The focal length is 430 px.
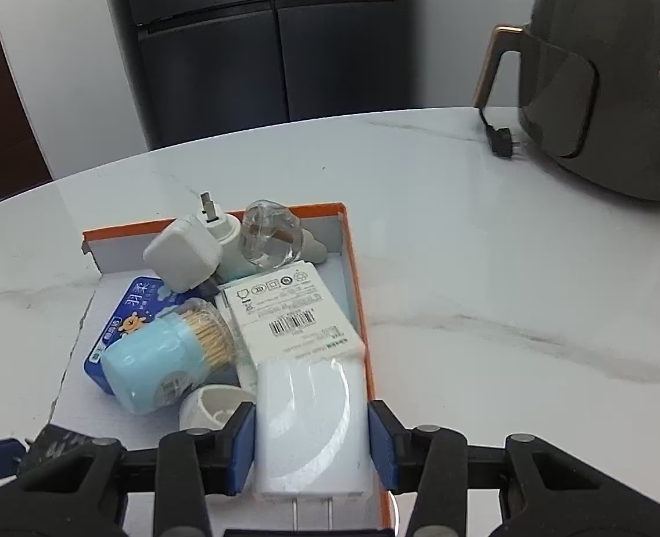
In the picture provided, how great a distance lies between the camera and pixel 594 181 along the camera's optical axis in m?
0.421

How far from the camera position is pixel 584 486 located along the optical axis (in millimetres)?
67

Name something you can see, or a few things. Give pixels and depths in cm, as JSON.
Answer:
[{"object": "white charger", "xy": [309, 424], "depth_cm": 12.4}]

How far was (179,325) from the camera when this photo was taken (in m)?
0.226

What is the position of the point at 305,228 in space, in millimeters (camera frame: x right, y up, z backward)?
(-20, 32, -347)

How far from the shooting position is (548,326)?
301 mm

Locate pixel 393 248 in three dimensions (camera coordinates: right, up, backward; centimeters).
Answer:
(5.4, 1.7, -37.0)

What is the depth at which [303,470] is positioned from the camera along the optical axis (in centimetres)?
11.4

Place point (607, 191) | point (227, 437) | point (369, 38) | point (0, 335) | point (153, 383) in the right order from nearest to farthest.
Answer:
point (227, 437) < point (153, 383) < point (0, 335) < point (607, 191) < point (369, 38)

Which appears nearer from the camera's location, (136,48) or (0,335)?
(0,335)

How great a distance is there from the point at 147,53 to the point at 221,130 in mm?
346

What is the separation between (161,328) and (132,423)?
0.084 meters

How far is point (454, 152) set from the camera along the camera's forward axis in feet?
1.626

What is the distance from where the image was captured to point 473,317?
0.311m

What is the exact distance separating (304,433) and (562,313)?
268 millimetres

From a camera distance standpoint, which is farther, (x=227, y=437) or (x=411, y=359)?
(x=411, y=359)

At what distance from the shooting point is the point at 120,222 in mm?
429

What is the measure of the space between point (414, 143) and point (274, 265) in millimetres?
293
